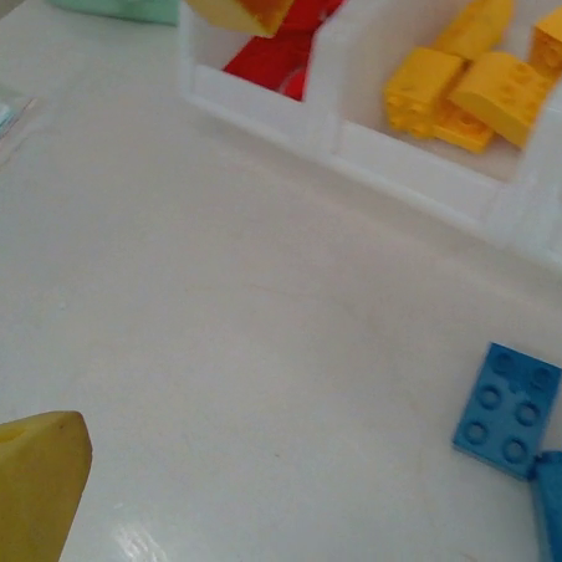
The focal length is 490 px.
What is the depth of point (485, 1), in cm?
29.7
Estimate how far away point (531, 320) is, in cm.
23.5
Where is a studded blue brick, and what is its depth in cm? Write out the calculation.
Position in the image: (510, 403)
Endpoints: (489, 462), (529, 355)
Span in the image = sqrt((529 - 489)^2 + (462 - 355)^2) = 114 px
True span ≈ 4.8 cm
Depth = focal length * true span / span in the image = 490 * 4.8 / 114 = 20.6 cm
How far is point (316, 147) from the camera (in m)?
0.273
